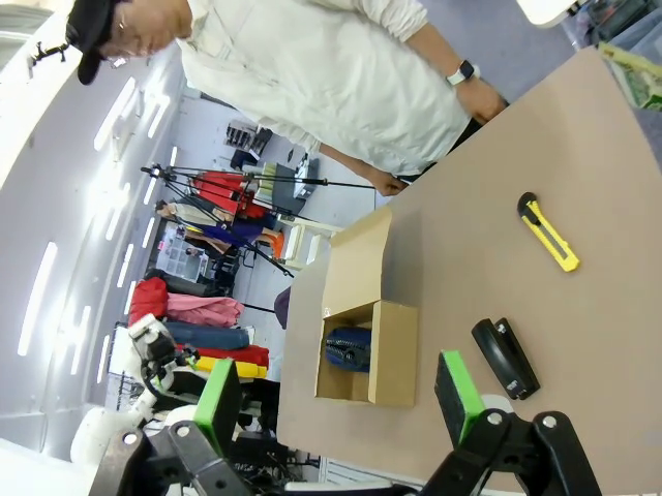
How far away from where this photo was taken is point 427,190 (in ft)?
2.407

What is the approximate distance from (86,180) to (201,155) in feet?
7.410

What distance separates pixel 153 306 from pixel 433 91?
198.7cm

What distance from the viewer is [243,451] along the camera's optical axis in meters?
2.633

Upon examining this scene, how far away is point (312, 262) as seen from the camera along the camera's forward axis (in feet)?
4.009

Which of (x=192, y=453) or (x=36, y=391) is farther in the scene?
(x=36, y=391)

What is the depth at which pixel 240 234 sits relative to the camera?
15.413 ft

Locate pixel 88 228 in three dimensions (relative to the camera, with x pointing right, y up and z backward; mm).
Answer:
(-3078, 344, -4038)

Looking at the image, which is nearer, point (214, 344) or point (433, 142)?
point (433, 142)

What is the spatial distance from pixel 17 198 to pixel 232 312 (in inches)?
74.11

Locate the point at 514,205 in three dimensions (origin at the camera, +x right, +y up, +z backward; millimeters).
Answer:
(276, 77, -517)

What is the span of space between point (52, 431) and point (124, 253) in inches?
133.07

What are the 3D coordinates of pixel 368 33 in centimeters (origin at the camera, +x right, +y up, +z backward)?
(7.0, 42.6, -62.7)

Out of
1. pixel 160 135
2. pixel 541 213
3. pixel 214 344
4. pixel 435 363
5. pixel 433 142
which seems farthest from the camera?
pixel 160 135

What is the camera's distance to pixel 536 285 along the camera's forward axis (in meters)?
0.453

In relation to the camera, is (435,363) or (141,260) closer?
(435,363)

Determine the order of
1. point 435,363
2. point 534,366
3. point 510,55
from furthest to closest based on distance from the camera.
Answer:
point 510,55
point 435,363
point 534,366

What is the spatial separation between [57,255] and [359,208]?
3.106 m

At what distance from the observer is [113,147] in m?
4.121

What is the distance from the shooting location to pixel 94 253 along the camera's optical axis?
181.45 inches

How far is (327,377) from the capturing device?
0.796 m

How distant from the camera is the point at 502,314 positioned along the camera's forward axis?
19.54 inches

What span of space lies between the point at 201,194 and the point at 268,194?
0.859 m
